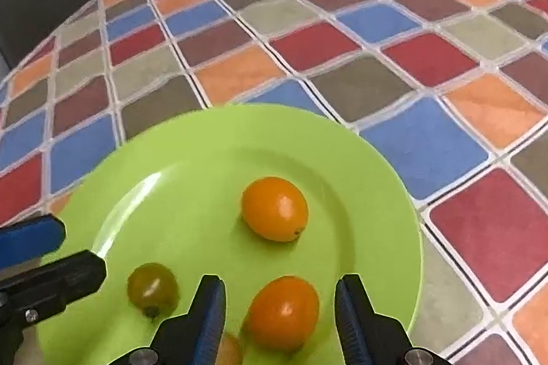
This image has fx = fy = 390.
**Question:** Picture-wise, does getting the lime green plate seen at column 374, row 188 to the orange tomato seen at column 282, row 313 require moving it down or up?
**Answer:** down

**Question:** Does the lime green plate seen at column 374, row 188 have to move left or right to be centred horizontally in the picture?
**Answer:** left

**Question:** Taking the lime green plate seen at column 374, row 188 as the fixed target, in which direction, right or left, must the small brownish fruit seen at column 230, row 360 travel within the frame?
**Answer:** right

**Question:** With respect to the small brownish fruit seen at column 230, row 360, does the greenish tomato seen at column 152, row 285 appear down or up in the frame?
**Answer:** up

**Question:** Would the orange tomato seen at column 282, row 313 be narrow enough to fit between fingers spread 20 millimeters apart? Return a boolean.
**Answer:** false

**Question:** Taking the orange tomato seen at column 282, row 313 as the fixed target, in which direction, right or left, must the lime green plate seen at column 374, row 188 travel within the frame?
**Answer:** left

**Question:** To end up at the greenish tomato seen at column 152, row 285, should the orange tomato seen at column 282, row 313 be nudged left or right?
**Answer:** left

